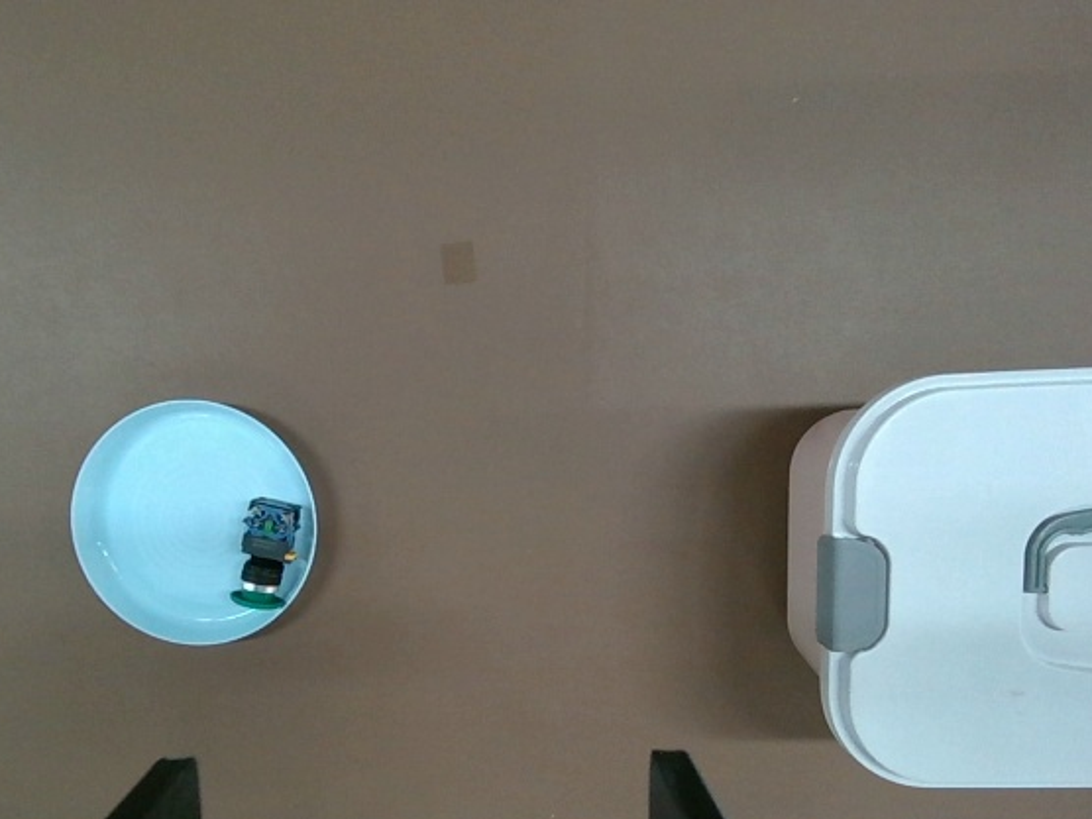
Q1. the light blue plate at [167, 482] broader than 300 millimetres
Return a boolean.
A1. False

